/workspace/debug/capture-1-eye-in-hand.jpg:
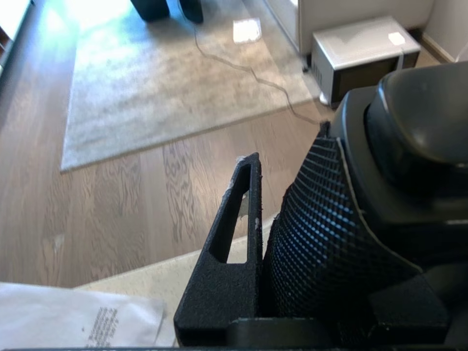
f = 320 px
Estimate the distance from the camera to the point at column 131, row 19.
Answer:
2.66 meters
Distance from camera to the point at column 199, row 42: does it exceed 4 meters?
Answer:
No
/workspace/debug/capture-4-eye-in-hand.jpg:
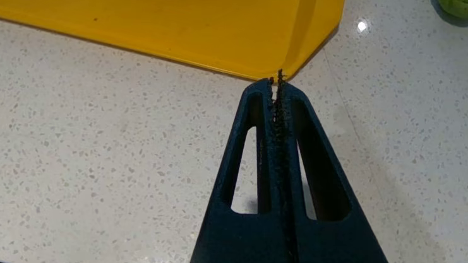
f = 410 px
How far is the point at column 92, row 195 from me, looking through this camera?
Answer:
0.33 meters
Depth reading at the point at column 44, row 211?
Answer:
0.32 meters
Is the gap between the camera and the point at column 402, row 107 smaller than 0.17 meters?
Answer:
No
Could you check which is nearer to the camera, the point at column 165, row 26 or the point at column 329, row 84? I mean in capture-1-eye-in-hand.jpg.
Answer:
The point at column 329, row 84
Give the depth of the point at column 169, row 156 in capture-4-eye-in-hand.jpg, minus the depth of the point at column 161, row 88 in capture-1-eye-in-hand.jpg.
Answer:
-1.76 meters
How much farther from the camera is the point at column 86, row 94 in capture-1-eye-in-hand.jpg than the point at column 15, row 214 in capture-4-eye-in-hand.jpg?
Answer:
1.89 meters
